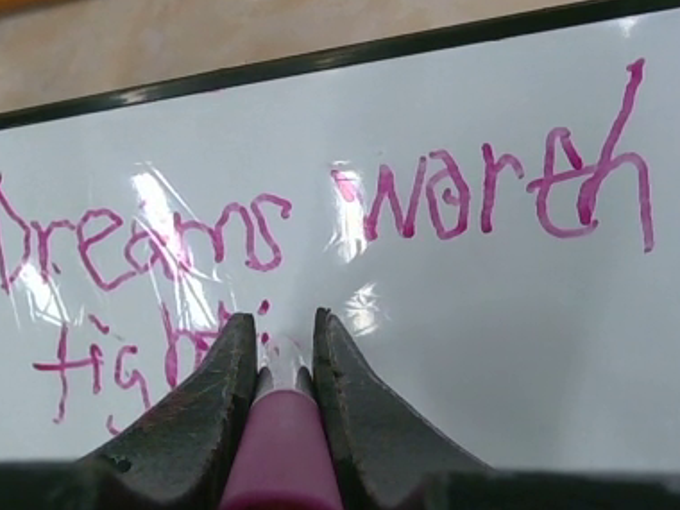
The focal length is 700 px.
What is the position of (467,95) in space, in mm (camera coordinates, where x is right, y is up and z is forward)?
(34, 42, 187)

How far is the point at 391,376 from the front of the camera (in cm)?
21.5

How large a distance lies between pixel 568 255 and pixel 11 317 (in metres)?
0.19

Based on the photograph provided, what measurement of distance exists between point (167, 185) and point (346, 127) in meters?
0.06

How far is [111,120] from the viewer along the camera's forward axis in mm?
220

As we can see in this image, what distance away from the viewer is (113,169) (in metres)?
0.23

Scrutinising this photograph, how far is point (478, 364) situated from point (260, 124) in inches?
3.72

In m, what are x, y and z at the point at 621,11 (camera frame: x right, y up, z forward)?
(0.069, 0.059, 0.171)

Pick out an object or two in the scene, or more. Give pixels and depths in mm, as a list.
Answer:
- magenta-ended marker (271,494): 73 mm

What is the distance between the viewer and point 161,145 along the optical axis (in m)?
0.22

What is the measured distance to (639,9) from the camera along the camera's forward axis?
0.17 m

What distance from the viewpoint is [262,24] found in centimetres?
41.8

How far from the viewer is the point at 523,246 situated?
19.3 cm

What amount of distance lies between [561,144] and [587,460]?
0.09 meters

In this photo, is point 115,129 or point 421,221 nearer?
point 421,221

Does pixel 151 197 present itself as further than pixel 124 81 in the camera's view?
No

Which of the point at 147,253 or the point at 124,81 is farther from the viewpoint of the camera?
the point at 124,81

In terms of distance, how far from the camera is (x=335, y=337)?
0.13 m
